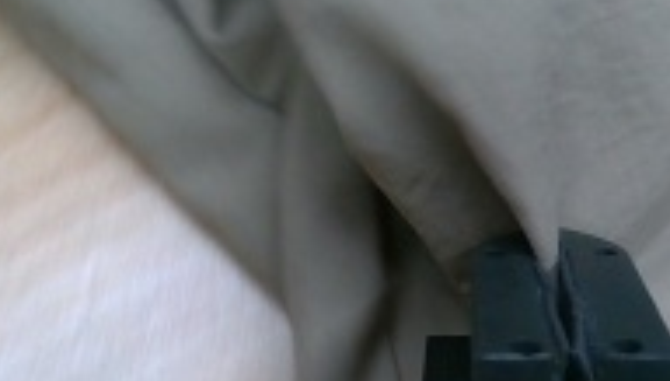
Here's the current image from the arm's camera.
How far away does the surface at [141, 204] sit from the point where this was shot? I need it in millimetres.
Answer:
143
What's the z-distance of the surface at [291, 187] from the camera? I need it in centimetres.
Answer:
12.3
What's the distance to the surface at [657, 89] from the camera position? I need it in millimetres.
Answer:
145
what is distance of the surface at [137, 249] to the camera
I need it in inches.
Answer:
5.6
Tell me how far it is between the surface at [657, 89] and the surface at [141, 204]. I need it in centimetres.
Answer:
10.1
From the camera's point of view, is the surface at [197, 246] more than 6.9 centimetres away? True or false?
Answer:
true
